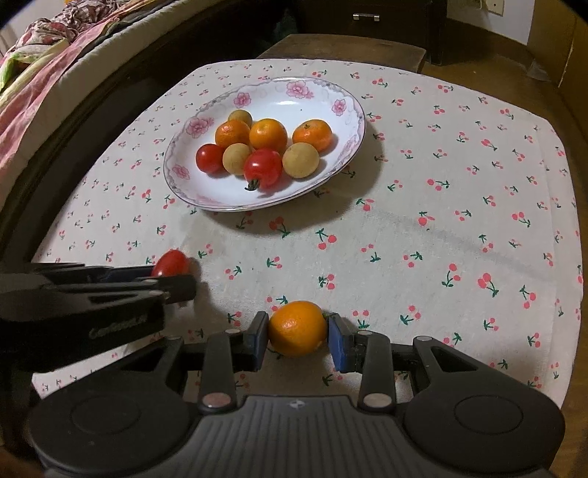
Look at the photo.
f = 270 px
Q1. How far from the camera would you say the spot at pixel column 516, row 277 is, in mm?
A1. 152 mm

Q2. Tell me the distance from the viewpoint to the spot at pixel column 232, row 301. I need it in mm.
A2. 191 mm

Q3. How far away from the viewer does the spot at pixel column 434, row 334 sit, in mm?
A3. 154 mm

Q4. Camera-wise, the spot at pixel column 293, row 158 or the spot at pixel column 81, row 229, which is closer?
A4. The spot at pixel column 293, row 158

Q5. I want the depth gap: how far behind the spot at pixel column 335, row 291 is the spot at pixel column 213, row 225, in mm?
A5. 42 mm

